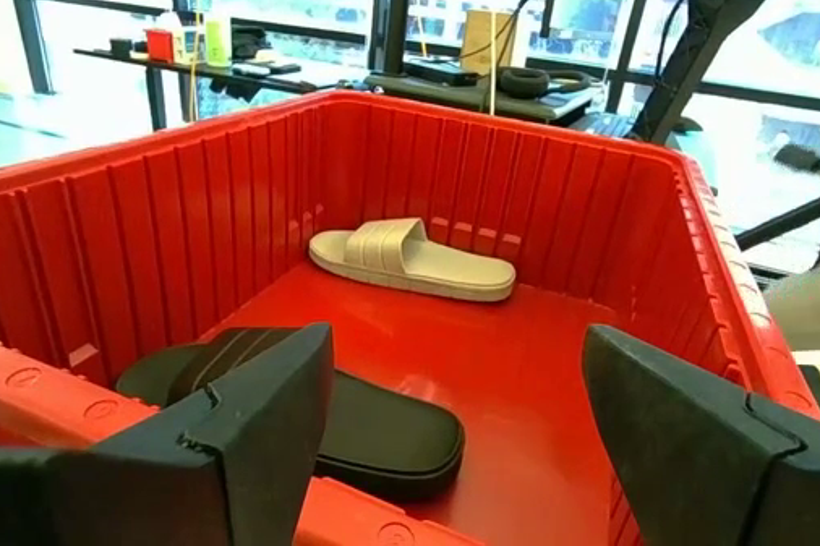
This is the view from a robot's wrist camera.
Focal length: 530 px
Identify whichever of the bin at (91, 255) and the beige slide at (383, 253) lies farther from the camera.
The beige slide.

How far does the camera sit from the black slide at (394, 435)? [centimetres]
37.1 cm.

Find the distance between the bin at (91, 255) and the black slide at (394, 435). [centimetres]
24.0 cm.

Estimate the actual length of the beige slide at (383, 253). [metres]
0.252 m.

